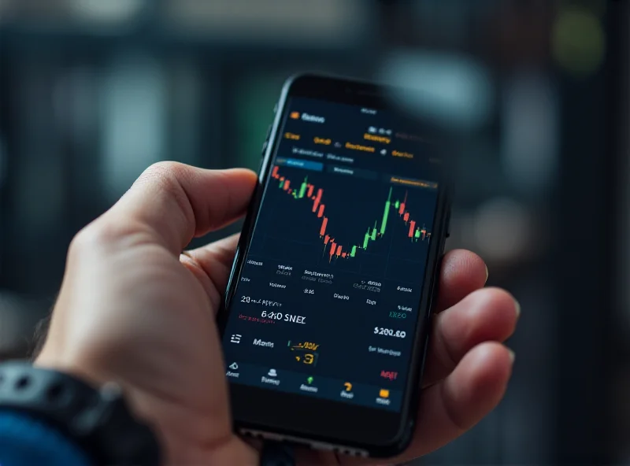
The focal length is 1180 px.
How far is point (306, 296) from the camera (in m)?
0.43
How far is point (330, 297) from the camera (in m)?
0.43
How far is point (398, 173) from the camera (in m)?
0.45
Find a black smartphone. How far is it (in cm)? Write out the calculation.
Position in the image: (335, 273)
Edge pixels: (319, 446), (357, 81)
Span in pixels = √((357 − 319)² + (446 − 81)²) = 367 px
Actual span ≈ 13.4 cm
Depth = focal length × actual span ÷ span in pixels = 1180 × 13.4 ÷ 367 = 43.1 cm
